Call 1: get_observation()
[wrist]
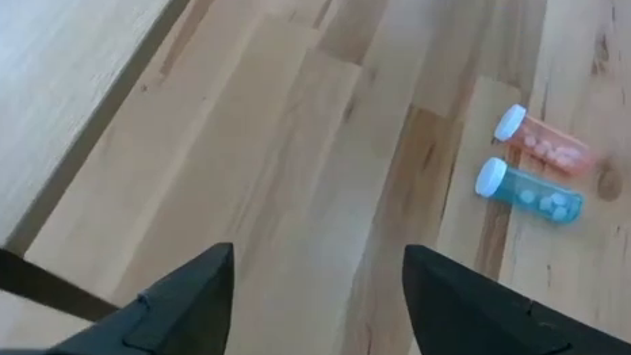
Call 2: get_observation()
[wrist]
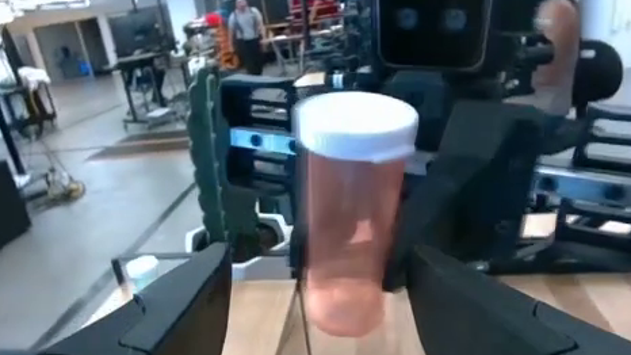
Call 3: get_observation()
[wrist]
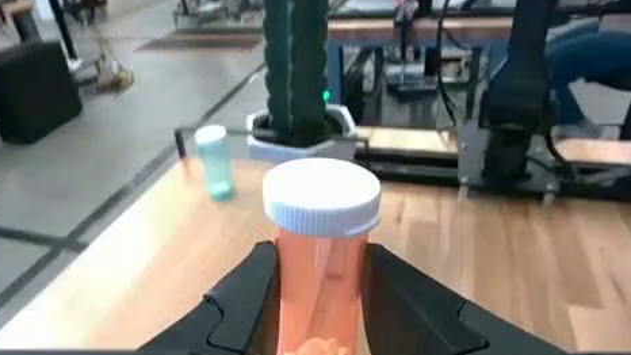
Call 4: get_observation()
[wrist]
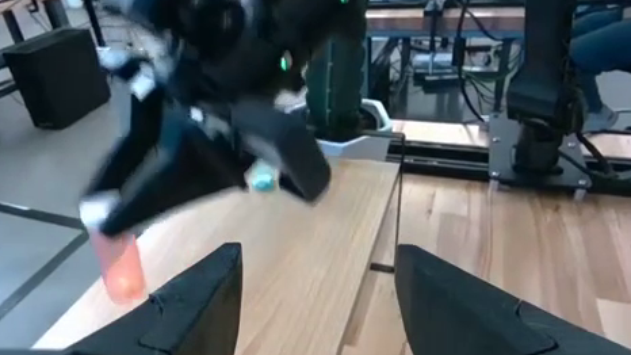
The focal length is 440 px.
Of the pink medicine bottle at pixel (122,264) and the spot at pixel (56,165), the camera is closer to the pink medicine bottle at pixel (122,264).
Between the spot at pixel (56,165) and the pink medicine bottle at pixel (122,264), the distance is 276.9 cm.
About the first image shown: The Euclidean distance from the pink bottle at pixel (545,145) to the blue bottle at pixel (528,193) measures 4.7 cm.
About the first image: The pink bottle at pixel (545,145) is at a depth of 32.8 cm.
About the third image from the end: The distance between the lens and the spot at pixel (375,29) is 18.7 cm.
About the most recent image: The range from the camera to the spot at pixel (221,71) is 24.3 cm.
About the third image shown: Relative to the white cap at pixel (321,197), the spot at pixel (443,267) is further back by 41.2 cm.
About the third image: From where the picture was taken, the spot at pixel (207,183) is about 40.2 cm away.
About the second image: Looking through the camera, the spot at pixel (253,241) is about 52.1 cm away.
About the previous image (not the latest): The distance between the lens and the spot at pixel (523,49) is 54.7 cm.
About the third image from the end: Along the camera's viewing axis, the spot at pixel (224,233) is 50.5 cm out.
